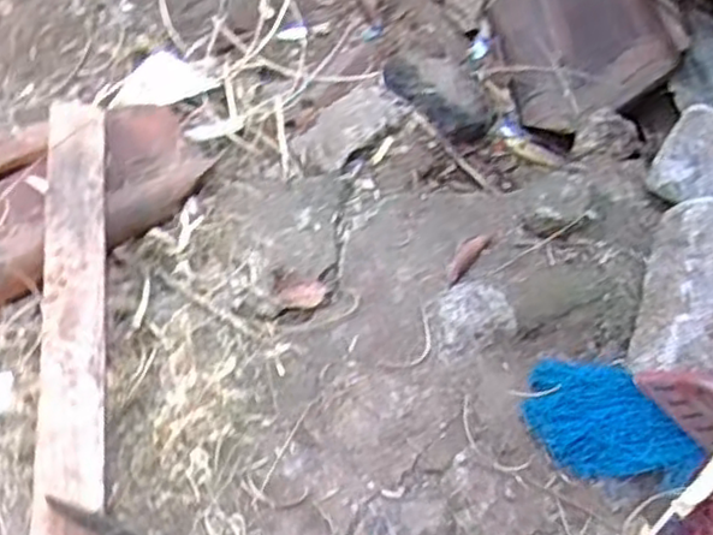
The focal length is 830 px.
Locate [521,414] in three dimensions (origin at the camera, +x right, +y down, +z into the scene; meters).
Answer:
(0.155, 0.139, 0.783)

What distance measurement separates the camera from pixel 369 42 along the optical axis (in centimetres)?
109.4

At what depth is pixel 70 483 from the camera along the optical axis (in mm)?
632

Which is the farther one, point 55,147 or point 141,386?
point 55,147

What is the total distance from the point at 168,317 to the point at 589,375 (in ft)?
1.318

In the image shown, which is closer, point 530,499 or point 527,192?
point 530,499

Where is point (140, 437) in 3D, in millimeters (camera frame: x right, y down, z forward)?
(-191, 150, 717)

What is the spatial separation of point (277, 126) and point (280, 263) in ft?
0.722

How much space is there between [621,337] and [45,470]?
0.551 m

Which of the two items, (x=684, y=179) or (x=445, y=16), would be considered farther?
(x=445, y=16)

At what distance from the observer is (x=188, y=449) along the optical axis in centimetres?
71.3

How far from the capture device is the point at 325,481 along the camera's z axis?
2.374ft

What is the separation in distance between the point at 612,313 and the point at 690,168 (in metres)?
0.203

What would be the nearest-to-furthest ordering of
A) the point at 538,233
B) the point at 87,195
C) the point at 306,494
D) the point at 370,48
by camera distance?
1. the point at 306,494
2. the point at 87,195
3. the point at 538,233
4. the point at 370,48

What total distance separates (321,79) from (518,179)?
272 mm

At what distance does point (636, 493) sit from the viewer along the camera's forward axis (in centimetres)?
74.9

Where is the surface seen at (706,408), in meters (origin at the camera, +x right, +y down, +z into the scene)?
(0.292, 0.118, 0.702)

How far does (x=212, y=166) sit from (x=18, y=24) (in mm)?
357

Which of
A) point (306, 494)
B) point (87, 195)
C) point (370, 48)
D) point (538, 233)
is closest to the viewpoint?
point (306, 494)

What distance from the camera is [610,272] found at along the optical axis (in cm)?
89.0

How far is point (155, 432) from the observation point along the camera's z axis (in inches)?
28.35

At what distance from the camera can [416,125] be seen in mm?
1032

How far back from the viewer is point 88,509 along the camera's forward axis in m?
0.620
